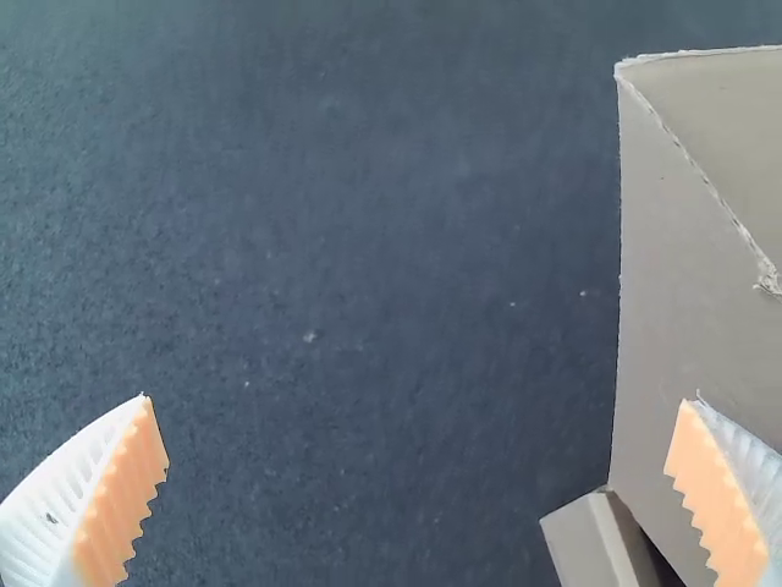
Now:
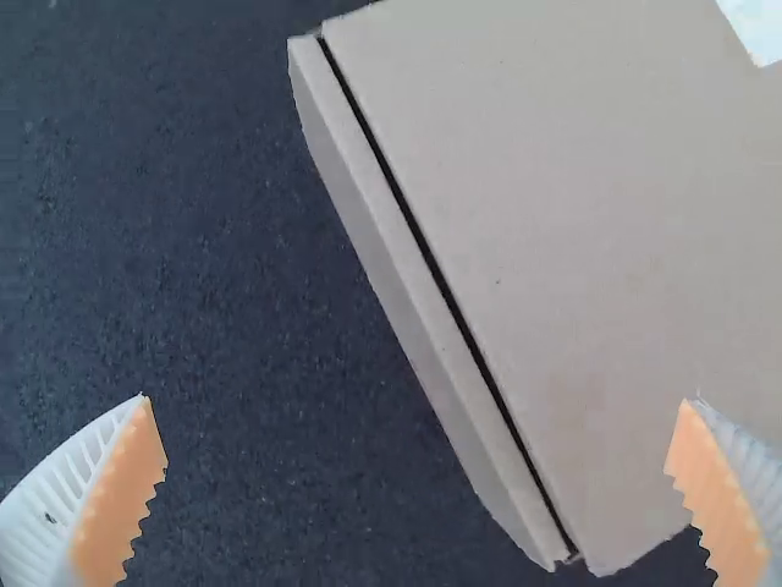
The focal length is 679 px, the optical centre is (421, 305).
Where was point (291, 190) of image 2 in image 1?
[523, 546]
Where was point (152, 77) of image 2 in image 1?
[411, 434]
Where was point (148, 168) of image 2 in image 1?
[405, 511]
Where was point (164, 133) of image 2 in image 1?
[421, 486]
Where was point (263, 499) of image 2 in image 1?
out of view
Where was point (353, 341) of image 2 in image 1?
out of view
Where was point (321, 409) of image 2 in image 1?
out of view
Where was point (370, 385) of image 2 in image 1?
out of view
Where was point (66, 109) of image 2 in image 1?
[327, 441]
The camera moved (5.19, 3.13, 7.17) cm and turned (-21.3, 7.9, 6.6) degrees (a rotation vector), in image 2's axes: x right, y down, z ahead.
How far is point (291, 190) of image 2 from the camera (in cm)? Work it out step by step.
Same point in image 1: (523, 546)
Lens distortion: too large to triangulate
Depth ≈ 21.3 cm
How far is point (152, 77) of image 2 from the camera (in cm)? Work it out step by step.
Same point in image 1: (411, 434)
Lens distortion: too large to triangulate
Depth ≈ 20.7 cm
